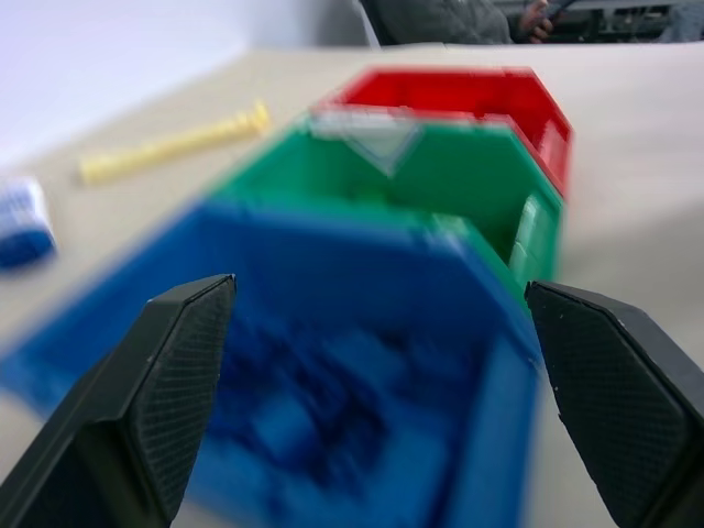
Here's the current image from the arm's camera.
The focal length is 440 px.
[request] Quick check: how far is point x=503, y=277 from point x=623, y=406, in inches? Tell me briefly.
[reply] approx 4.8 inches
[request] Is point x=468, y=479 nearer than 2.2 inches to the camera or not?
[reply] no
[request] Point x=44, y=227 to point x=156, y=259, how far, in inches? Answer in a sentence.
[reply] My estimate is 8.9 inches.
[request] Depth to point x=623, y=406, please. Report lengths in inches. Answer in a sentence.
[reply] It's roughly 2.6 inches from the lens.
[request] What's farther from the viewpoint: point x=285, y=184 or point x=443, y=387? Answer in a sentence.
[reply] That's point x=285, y=184.
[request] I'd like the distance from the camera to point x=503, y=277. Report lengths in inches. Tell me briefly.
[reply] Estimated at 7.3 inches.
